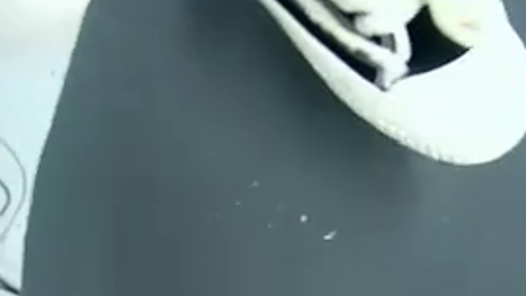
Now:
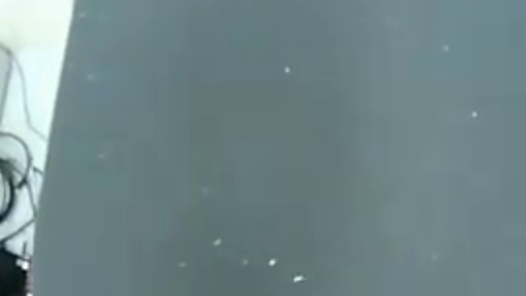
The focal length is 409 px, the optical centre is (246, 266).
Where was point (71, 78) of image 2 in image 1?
[91, 33]
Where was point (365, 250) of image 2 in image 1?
[378, 220]
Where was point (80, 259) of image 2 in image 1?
[84, 213]
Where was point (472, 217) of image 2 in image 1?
[467, 199]
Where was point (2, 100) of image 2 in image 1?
out of view
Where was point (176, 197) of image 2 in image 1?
[197, 155]
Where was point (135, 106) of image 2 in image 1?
[159, 65]
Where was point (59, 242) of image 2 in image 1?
[61, 194]
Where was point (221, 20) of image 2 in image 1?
[246, 2]
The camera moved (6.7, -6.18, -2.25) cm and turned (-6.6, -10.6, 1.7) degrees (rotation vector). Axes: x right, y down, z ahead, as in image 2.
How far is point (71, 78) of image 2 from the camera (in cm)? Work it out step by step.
Match in image 1: (91, 33)
Lens distortion: too large to triangulate
Depth by eye ≈ 30.0 cm
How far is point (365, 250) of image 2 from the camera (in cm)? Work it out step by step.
Match in image 1: (378, 220)
Lens distortion: too large to triangulate
Depth by eye ≈ 30.2 cm
